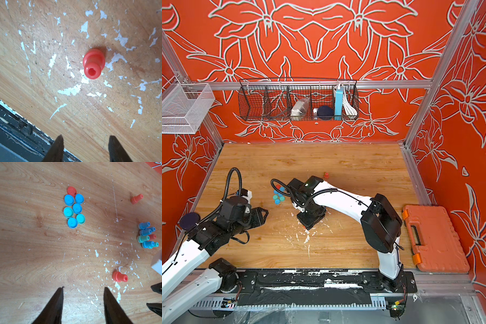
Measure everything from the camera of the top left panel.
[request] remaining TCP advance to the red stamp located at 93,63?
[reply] Roughly 4.2 cm ahead of the tips.
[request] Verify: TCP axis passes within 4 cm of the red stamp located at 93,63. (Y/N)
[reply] N.
